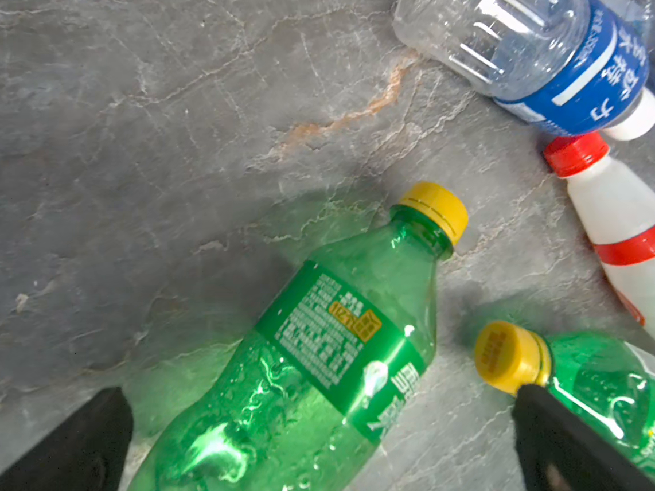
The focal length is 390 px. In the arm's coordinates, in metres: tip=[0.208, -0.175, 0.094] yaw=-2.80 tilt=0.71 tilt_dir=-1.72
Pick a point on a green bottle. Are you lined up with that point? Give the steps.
Green bottle: at (250, 463)
Going straight down, the gripper lands at: (267, 372)
Error right in the picture ≈ -0.006 m
Error up in the picture ≈ -0.023 m
Picture right, in the arm's axes = (cos(yaw), sin(yaw)) = (cos(-2.80), sin(-2.80)) = (-0.942, -0.335)
Picture up, in the arm's axes = (-sin(yaw), cos(yaw)) = (0.335, -0.942)
Move = error right × picture right + error up × picture up = -0.006 × (-0.942, -0.335) + (-0.023) × (0.335, -0.942) = (-0.002, 0.024) m
Goal = tip + move = (0.208, -0.175) + (-0.002, 0.024) = (0.206, -0.151) m
Distance to move = √((-0.002)² + 0.024²) = 0.024 m
Lined up (within 0.02 m)? 0.024 ≥ 0.02, so no
